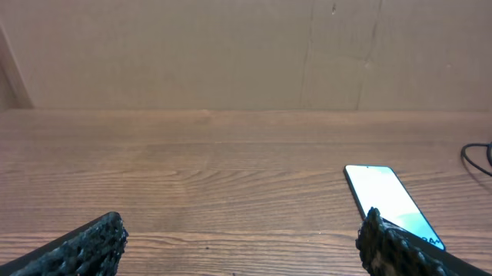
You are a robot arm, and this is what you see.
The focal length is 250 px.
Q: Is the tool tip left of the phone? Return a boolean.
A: true
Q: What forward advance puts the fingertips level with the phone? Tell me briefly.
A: Roughly 21.6 cm ahead of the tips.
